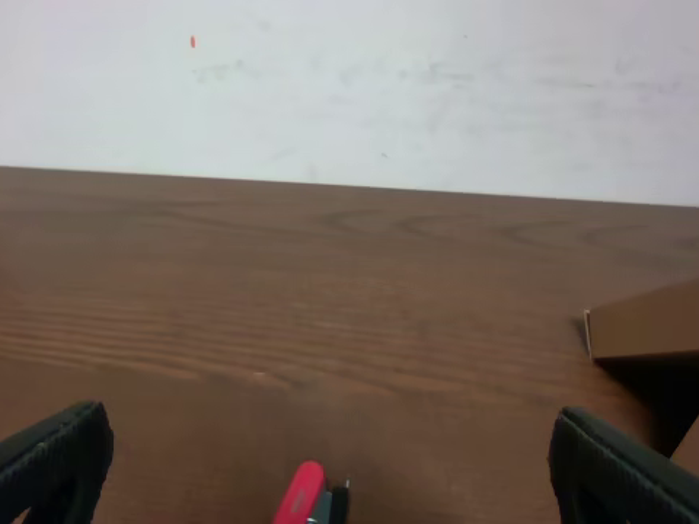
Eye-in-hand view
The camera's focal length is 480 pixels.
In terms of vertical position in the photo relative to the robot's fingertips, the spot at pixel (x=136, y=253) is further up.
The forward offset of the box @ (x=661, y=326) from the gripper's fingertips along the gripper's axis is 168mm.
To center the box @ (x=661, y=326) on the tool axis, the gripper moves 203mm right and 87mm down.
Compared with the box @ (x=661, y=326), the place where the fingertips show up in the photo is lower.
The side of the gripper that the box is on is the right.
